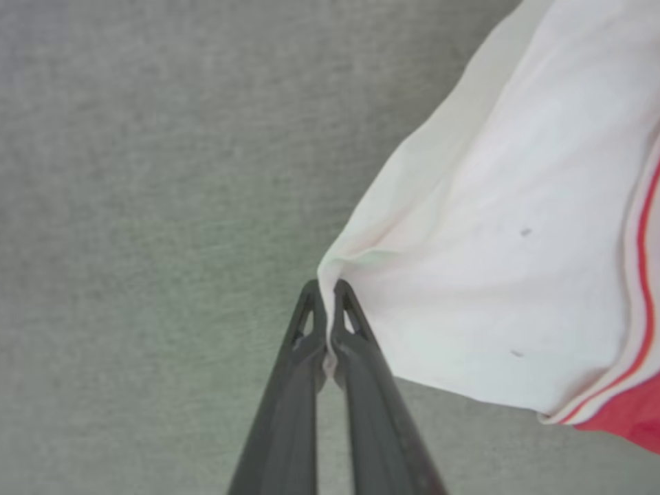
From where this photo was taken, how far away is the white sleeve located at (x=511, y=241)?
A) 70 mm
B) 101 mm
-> B) 101 mm
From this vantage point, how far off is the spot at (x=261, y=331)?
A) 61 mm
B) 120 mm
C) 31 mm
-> B) 120 mm
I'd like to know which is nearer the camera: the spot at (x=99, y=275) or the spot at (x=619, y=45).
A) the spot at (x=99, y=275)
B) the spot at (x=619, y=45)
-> B) the spot at (x=619, y=45)
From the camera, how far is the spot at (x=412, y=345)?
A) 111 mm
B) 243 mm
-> A) 111 mm
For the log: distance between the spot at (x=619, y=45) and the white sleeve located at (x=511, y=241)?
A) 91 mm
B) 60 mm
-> B) 60 mm
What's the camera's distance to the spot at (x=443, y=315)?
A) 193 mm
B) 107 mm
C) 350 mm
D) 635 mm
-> B) 107 mm
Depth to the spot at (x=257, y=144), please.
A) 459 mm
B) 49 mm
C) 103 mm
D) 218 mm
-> C) 103 mm
